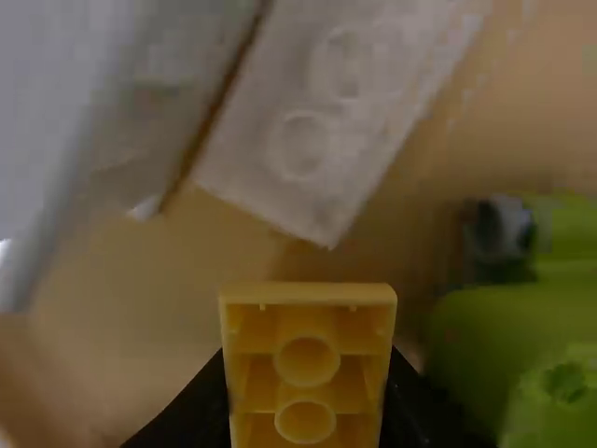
Operator: Who's farther from the camera here, pixel [30, 155] or the yellow block @ [308, 365]? Answer in a sentence.
Robot: The yellow block @ [308, 365] is farther.
Operator: is the camera less than 10cm away from pixel [356, 170]
Robot: yes
Operator: Give the range difference of pixel [47, 287] relative to pixel [350, 304]. I need it in cm. Roughly is fine. Tell me briefly.
Robot: By about 2cm.
Operator: How much distance separates the camera from pixel [149, 329] in cm? Roughly is fine. Answer in a sentence.
Robot: It's about 10cm away.
Operator: How far back from the lens is pixel [186, 171] in cm? Roughly is fine. Answer in a sentence.
Robot: It's about 8cm away.
Operator: Estimate the distance between the camera and pixel [277, 326]. I need it in cm. Roughly is fine. Answer in a sentence.
Robot: The camera is 8cm from pixel [277, 326].
Operator: How much distance lies between pixel [186, 171] and the yellow block @ [308, 365], point to point in cm? Roughly is fine. Tell me briefly.
Robot: Looks like 5cm.
Operator: Roughly how far is pixel [356, 170] from pixel [149, 329] in the actual scene in cm? Roughly is fine. Tell me briefly.
Robot: Close to 7cm.
